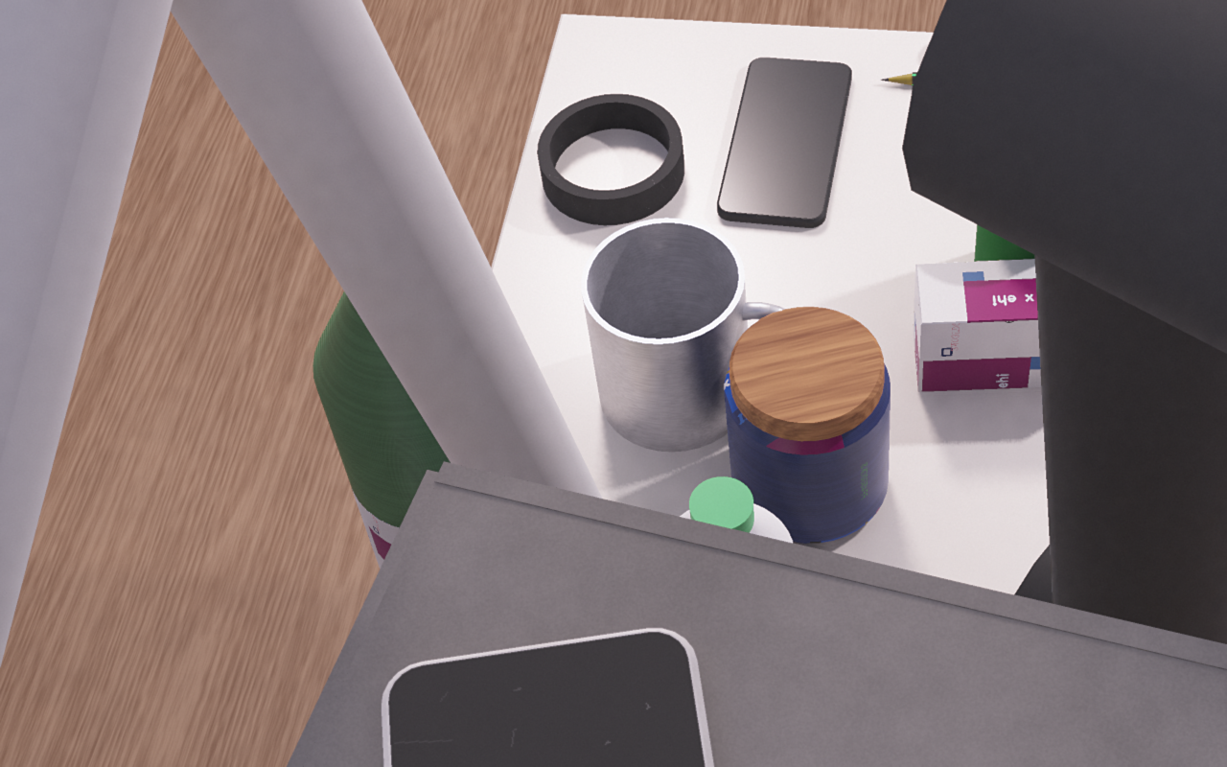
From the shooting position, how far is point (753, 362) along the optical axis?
1.030m

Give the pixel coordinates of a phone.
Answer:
[785, 143]

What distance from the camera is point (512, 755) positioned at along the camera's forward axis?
18.16 inches

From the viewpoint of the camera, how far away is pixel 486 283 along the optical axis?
2.176 feet

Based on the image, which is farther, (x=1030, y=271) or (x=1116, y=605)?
(x=1030, y=271)

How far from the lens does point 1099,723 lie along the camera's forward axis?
0.461 meters

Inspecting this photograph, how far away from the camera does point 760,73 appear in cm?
130.2

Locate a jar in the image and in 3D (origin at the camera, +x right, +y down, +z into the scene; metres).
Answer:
[810, 421], at (0.099, 0.019, 1.004)

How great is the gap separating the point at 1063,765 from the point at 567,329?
76.3cm

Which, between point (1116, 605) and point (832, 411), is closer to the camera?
point (1116, 605)

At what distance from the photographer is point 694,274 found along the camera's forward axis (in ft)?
3.739

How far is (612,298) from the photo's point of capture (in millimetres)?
1138

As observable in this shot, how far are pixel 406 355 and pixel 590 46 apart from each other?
0.712m

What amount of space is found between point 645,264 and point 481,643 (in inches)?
25.99

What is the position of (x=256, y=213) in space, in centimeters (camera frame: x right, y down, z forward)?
(-40.4, -19.2, 225.9)

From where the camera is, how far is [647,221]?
1.110m

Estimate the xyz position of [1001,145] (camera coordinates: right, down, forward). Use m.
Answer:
(0.100, -0.061, 0.515)

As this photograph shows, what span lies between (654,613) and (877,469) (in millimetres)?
582
